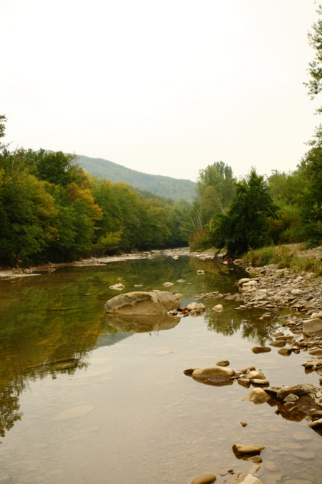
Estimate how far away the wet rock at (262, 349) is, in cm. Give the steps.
Opposite edges: (251, 350), (271, 348)
True span ≈ 38.1 cm
Span in pixels = √((271 − 251)² + (350 − 348)²) = 20 px
Focal length ≈ 320 px
Depth = focal length × true span / span in pixels = 320 × 38.1 / 20 = 609.6 cm
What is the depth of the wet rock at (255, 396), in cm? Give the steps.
Opposite edges: (240, 399), (270, 399)
True span ≈ 38.6 cm
Span in pixels = 270 − 240 = 30 px
Depth = focal length × true span / span in pixels = 320 × 38.6 / 30 = 411.7 cm
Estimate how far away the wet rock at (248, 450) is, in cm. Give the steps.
Opposite edges: (231, 447), (264, 447)
True span ≈ 32.3 cm
Span in pixels = 264 − 231 = 33 px
Depth = focal length × true span / span in pixels = 320 × 32.3 / 33 = 313.2 cm
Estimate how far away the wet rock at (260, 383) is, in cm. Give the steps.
Opposite edges: (251, 381), (269, 382)
True span ≈ 26.0 cm
Span in pixels = √((269 − 251)² + (382 − 381)²) = 18 px
Depth = focal length × true span / span in pixels = 320 × 26.0 / 18 = 462.2 cm
